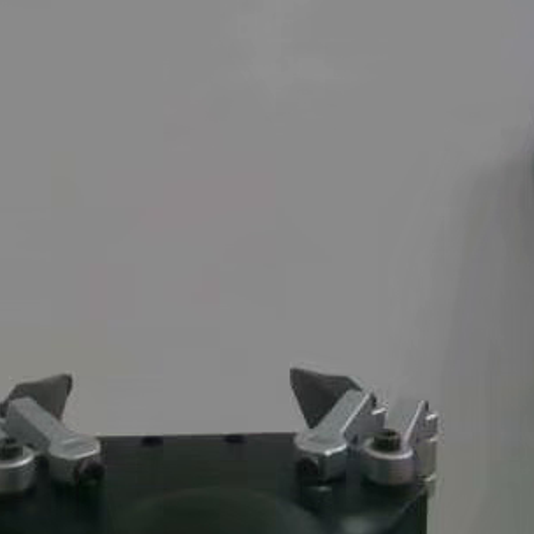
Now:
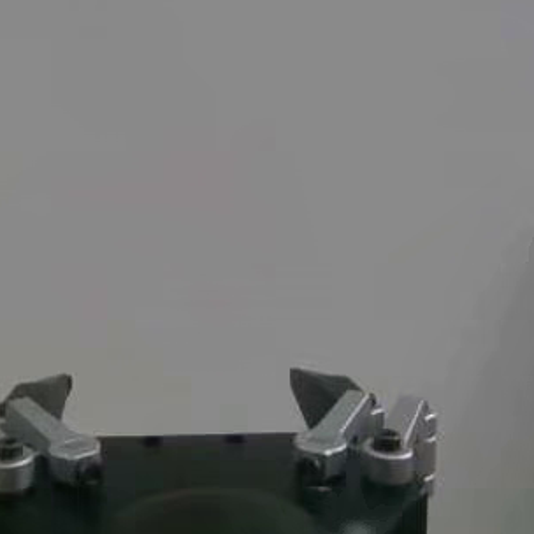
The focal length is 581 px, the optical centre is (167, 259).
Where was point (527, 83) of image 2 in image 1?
[432, 44]
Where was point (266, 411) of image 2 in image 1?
[246, 393]
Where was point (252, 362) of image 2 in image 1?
[224, 347]
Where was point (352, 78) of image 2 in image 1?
[271, 63]
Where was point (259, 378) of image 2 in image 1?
[234, 361]
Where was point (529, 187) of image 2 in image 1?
[453, 137]
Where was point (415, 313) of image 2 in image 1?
[372, 271]
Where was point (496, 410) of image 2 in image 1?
[466, 350]
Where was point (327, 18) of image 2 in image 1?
[238, 13]
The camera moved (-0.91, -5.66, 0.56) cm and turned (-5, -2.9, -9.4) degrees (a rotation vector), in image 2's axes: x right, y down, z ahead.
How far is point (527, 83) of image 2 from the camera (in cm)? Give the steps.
Match in image 1: (432, 44)
Lens distortion: too large to triangulate
Estimated depth ≈ 60.3 cm
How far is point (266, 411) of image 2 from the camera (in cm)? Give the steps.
Match in image 1: (246, 393)
Lens distortion: small
Without the rotation = (246, 393) rotated by (5, 2.9, 9.4) degrees = (256, 355)
Disparity in y = 355 - 411 = -56 px
Pixels from centre = 355 - 259 = 96 px
Depth = (focal length × move down - pixels from centre × move ahead) / disparity = (581 × (-5.66) - 96 × 0.56) / (-56) = (-3288.46 - 53.76) / (-56) = -3342.22 / (-56) = 59.7 cm
